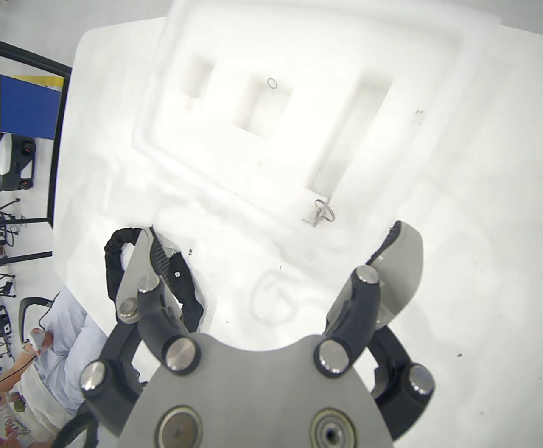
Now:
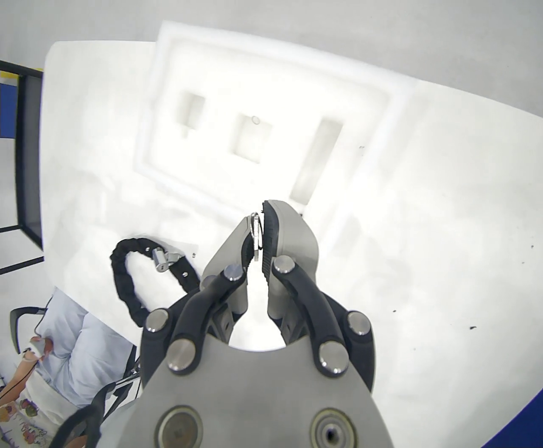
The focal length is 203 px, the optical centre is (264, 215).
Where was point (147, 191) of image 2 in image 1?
[148, 176]
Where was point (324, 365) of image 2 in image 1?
on the gripper
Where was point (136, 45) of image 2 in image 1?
[155, 21]
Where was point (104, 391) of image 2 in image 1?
hidden
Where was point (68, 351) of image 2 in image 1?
[67, 348]
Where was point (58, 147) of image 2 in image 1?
[76, 132]
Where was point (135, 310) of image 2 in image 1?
hidden
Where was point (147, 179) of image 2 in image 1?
[150, 161]
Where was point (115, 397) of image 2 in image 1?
hidden
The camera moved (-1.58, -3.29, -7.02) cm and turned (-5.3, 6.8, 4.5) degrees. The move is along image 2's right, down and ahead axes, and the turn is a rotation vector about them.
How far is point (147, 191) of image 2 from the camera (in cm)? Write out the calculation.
Same point in image 1: (148, 176)
Lens distortion: small
With the camera's turn undone = (148, 176) rotated by (5.3, -6.8, -4.5) degrees = (107, 163)
Disparity in x = 107 - 147 = -40 px
Pixels from centre = 107 - 264 = -157 px
Depth = (focal length * move right - pixels from centre * move ahead) / disparity = (203 * (-1.58) - (-157) * (-7.02)) / (-40) = (-320.74 - 1102.14) / (-40) = -1422.88 / (-40) = 35.6 cm
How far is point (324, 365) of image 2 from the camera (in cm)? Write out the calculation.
Same point in image 1: it moves with the camera, so can't triangulate
Depth ~ 5.5 cm
